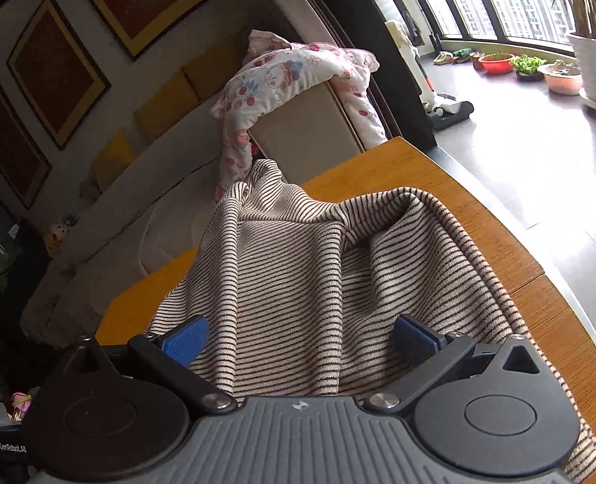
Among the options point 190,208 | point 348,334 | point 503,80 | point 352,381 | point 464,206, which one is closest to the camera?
point 352,381

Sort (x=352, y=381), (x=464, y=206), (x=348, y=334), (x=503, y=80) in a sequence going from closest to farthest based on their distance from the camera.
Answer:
(x=352, y=381) → (x=348, y=334) → (x=464, y=206) → (x=503, y=80)

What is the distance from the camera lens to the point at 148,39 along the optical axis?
1.124m

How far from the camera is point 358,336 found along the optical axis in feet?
0.489

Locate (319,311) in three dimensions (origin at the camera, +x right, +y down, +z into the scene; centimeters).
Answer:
(1.3, 4.1, 16.3)

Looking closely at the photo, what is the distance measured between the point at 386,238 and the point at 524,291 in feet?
0.308

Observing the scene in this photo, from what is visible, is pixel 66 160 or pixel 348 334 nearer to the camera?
pixel 348 334

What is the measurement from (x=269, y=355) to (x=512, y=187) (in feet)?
3.649

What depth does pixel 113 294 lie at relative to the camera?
3.399ft

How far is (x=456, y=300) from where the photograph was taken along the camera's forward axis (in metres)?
0.128

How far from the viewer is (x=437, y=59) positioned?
7.826 ft

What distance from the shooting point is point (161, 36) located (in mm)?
1128

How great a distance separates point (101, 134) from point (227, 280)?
1.882m

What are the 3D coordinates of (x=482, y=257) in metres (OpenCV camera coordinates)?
(0.102, 0.008, 0.134)

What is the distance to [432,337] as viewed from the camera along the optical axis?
90 millimetres

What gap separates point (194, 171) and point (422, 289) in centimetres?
139.6

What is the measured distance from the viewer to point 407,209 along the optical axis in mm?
175

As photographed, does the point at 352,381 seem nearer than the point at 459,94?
Yes

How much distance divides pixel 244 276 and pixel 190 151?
1.353 m

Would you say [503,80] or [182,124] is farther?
[503,80]

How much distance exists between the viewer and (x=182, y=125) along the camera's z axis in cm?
130.8

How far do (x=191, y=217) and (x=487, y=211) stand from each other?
32.80 inches

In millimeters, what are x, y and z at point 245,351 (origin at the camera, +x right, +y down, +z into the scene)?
(-34, 71, 172)
